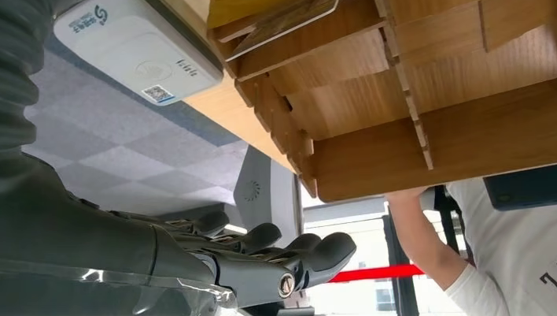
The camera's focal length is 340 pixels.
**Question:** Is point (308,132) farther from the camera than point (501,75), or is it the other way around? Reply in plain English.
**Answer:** Farther: point (308,132)

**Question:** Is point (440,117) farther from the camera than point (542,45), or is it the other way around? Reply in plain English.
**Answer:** Farther: point (440,117)

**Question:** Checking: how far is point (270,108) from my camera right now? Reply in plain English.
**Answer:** I'd say 27.1 cm.

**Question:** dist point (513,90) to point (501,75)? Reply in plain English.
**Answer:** About 1.9 cm apart.

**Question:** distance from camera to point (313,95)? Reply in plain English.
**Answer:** About 29.4 cm from the camera.

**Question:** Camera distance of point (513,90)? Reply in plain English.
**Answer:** The camera is 26.8 cm from point (513,90).

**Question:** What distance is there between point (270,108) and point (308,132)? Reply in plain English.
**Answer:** It comes to 6.9 cm.

